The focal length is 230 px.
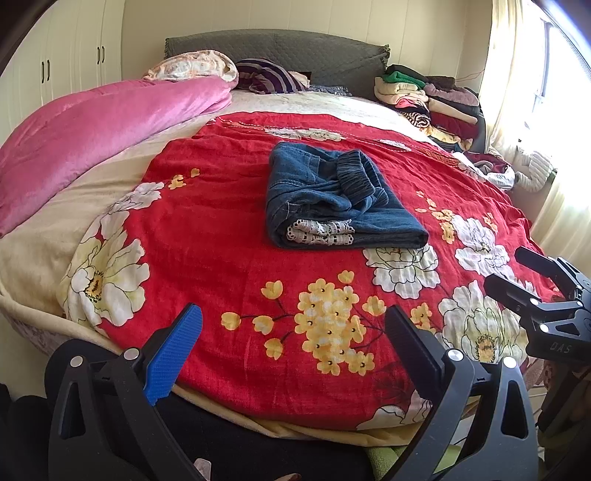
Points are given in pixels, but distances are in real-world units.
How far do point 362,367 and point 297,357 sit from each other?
0.056 metres

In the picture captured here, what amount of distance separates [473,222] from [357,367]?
1.118ft

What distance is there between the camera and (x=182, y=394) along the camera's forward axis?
0.134 m

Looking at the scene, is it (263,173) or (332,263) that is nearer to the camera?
(332,263)

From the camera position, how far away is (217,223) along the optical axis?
246 mm

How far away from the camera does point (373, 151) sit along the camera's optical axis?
18.63 inches

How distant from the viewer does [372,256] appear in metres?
0.234

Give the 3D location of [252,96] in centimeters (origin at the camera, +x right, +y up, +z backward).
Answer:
(-24.7, 88.2, -113.9)

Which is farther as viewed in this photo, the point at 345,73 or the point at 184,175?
the point at 345,73

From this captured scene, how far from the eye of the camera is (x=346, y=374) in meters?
0.159

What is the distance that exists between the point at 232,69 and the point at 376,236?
1.432m

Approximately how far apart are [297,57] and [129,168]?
1.946m

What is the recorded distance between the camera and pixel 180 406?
12.7 centimetres

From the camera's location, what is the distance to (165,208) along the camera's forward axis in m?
0.249

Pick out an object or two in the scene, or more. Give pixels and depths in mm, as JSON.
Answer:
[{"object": "red floral blanket", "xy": [229, 237], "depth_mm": 233}, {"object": "pants", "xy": [340, 204], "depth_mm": 216}]

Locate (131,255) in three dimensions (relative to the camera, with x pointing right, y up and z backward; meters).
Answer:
(-0.172, -0.012, -0.195)

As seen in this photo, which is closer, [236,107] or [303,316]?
[303,316]

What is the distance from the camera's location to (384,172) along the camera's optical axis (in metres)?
0.397
